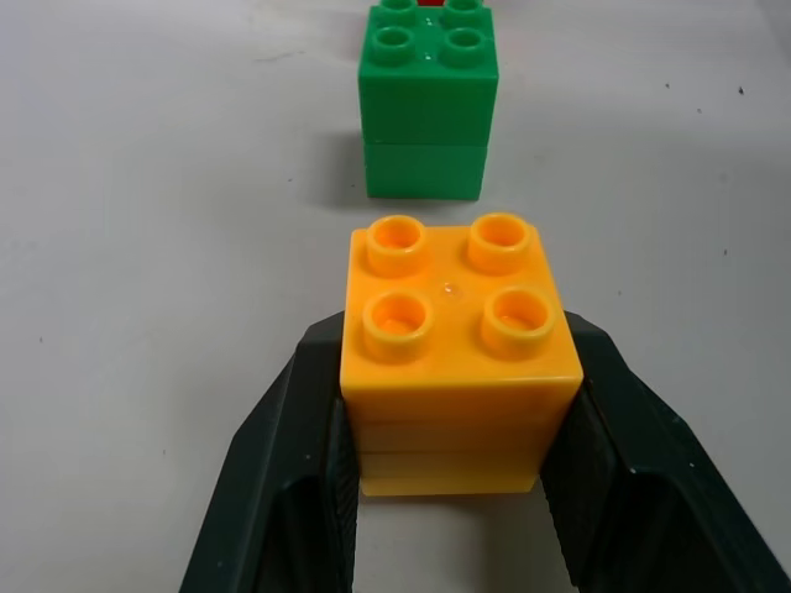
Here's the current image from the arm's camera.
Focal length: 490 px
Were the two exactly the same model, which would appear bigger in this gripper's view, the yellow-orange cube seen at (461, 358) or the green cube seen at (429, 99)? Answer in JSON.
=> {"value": "the yellow-orange cube"}
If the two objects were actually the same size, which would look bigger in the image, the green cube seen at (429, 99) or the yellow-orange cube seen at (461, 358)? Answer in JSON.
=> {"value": "the yellow-orange cube"}
